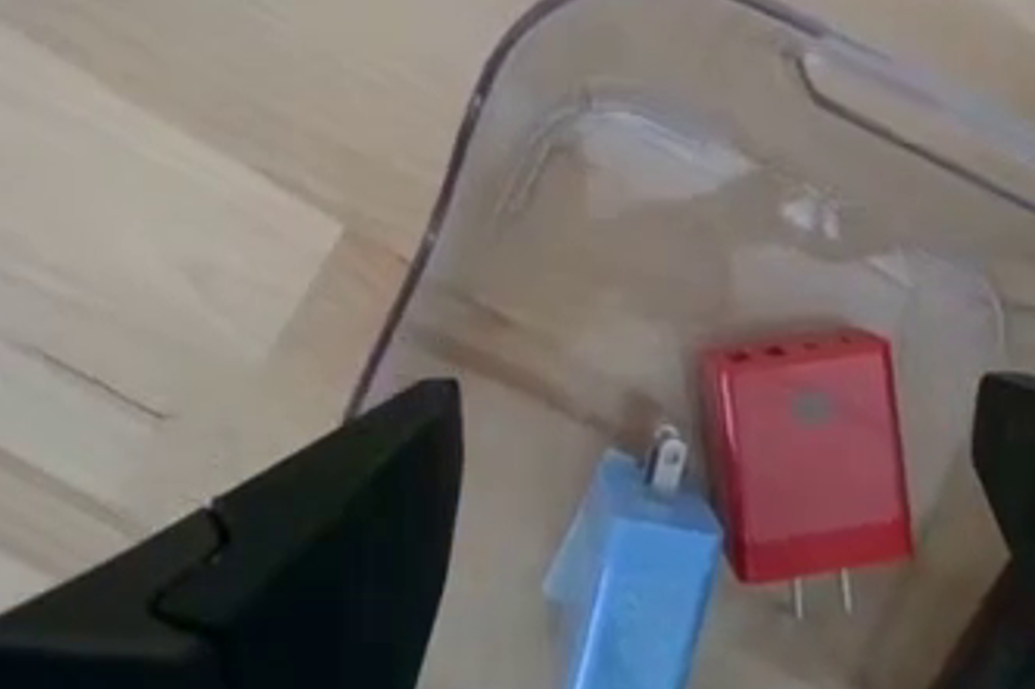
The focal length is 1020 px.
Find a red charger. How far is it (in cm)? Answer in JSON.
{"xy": [808, 444], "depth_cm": 25.5}
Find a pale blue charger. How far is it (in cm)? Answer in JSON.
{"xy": [640, 628], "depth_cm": 22.8}
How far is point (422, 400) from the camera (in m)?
0.100
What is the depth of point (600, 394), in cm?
27.5
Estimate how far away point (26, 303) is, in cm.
25.6
